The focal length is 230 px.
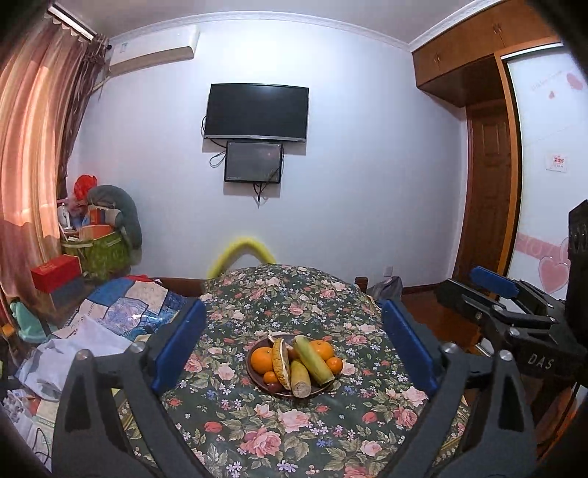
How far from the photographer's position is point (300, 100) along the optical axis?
1427 mm

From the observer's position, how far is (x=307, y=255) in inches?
70.03

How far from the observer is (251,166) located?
1.477m

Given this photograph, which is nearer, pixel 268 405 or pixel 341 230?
pixel 268 405

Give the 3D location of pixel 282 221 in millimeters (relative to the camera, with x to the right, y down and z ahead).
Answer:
(-95, -113, 1685)

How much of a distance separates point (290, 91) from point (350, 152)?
26.14 inches

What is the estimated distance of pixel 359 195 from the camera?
1.733 m

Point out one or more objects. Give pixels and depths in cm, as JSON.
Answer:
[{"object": "green-husked corn cob", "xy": [312, 358], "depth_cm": 38.4}, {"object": "brown plate", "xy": [251, 371], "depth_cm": 39.4}, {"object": "yellow cob", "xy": [301, 380], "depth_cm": 33.1}, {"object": "dark floral cloth", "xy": [294, 423], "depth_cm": 28.3}]

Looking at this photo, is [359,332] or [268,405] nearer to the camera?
[268,405]

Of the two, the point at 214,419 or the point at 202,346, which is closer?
the point at 214,419

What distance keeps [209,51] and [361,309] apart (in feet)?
6.718

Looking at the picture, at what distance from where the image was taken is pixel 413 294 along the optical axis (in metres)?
2.054

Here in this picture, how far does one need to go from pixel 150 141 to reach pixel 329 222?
1.562 m

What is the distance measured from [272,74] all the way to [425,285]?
96.83 inches

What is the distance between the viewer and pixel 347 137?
1609 millimetres

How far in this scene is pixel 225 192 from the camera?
5.150ft

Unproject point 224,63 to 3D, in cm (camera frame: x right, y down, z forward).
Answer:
(-55.1, -136.1, 131.8)

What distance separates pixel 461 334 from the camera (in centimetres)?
131.5
